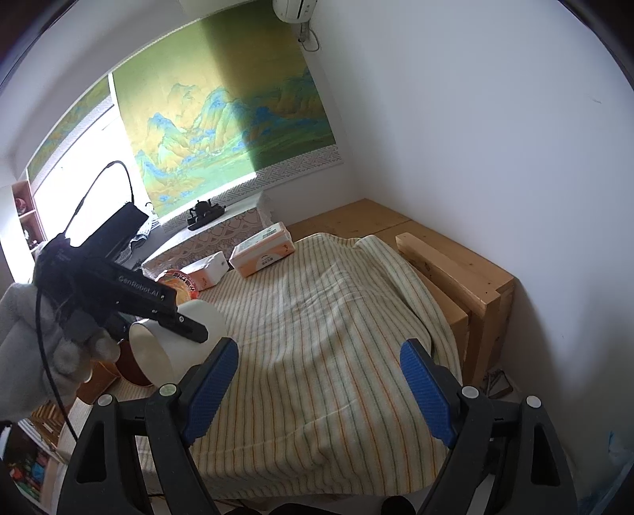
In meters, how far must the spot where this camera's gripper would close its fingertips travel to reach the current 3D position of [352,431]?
0.073

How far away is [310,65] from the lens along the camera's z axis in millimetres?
1287

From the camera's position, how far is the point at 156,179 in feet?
4.747

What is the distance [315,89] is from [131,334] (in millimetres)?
1845

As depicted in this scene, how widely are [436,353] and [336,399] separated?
10.8 centimetres

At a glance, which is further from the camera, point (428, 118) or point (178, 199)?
point (178, 199)

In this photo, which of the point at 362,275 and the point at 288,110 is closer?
the point at 362,275

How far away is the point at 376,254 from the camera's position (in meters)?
0.365

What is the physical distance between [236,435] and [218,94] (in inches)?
74.86

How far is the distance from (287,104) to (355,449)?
6.078 feet

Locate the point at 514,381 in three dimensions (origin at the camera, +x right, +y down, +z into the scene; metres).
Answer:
(0.764, 0.415, 0.648)

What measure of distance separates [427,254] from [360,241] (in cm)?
12.2

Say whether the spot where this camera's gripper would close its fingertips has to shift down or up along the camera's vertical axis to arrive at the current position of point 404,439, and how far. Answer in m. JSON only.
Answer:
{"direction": "down", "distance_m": 0.071}

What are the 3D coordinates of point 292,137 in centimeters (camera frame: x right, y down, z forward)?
(-18.0, -97.4, 153.2)

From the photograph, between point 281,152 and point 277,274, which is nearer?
point 277,274

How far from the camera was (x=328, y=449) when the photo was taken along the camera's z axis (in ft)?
0.438

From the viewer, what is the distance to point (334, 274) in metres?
0.331

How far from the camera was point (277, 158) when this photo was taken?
5.191 ft

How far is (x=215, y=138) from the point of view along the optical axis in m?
1.426

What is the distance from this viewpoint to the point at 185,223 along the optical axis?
1627 millimetres

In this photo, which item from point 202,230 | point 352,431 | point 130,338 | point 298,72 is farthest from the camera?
point 298,72

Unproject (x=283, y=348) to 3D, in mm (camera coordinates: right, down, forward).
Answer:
(-35, 76, 240)

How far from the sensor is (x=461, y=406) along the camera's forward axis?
0.207 feet

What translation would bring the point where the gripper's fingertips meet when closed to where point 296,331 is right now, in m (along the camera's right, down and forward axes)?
(-0.024, 0.025, 0.130)

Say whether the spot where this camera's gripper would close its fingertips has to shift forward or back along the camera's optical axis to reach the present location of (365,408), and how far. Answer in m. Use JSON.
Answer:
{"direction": "forward", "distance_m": 0.021}

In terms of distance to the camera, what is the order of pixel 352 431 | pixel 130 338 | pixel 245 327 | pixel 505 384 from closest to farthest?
pixel 352 431
pixel 130 338
pixel 245 327
pixel 505 384

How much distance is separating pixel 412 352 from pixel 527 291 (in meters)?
0.750
